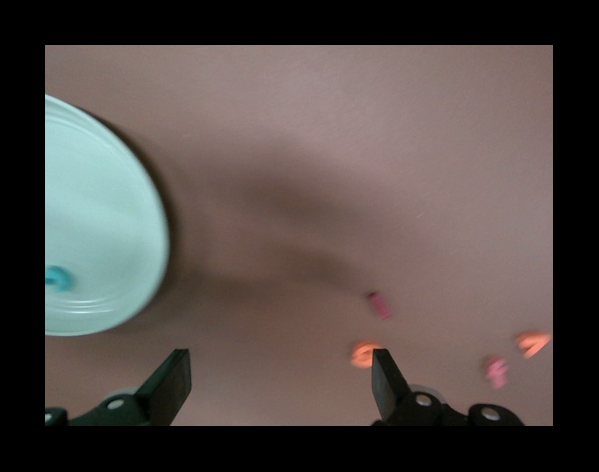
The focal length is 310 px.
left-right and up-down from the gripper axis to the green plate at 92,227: 17 centimetres left, 6 centimetres up
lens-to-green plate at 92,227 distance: 26 centimetres
